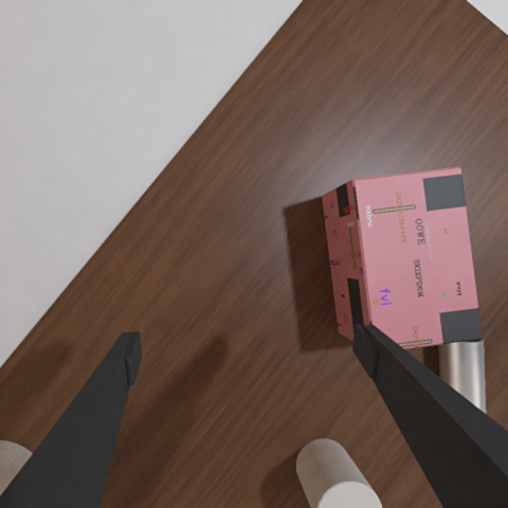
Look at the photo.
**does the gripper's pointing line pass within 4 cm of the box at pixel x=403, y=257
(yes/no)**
No.

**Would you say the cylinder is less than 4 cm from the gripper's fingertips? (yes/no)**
No.

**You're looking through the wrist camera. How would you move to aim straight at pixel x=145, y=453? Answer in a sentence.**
The move is 4.4 cm to the left and 9.3 cm down.

